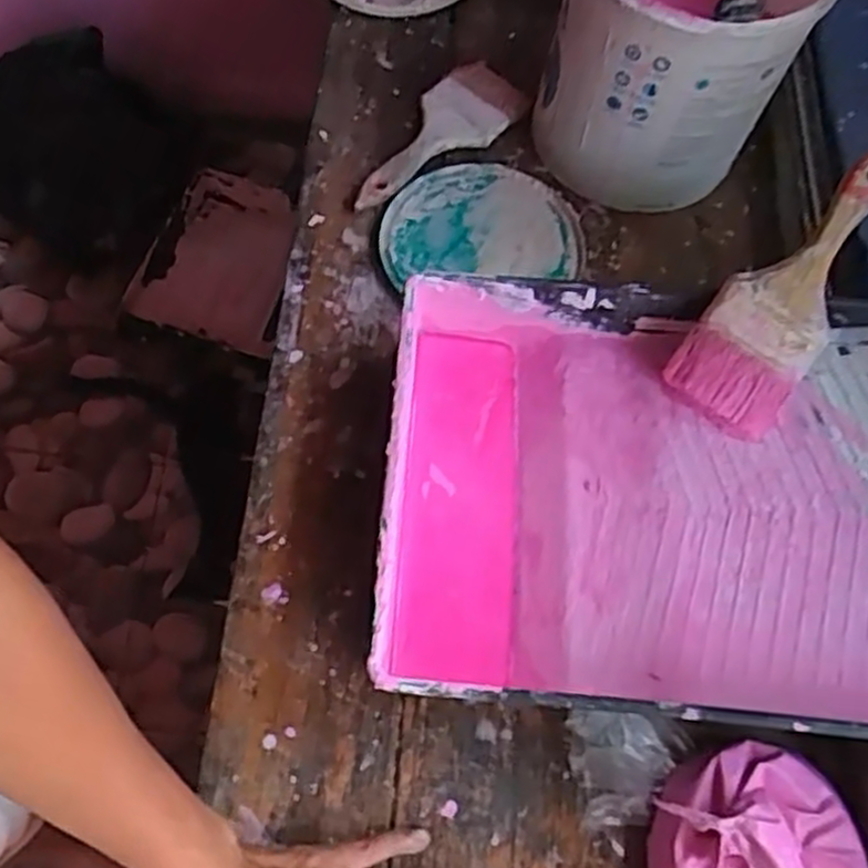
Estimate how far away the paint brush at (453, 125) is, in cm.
72.8
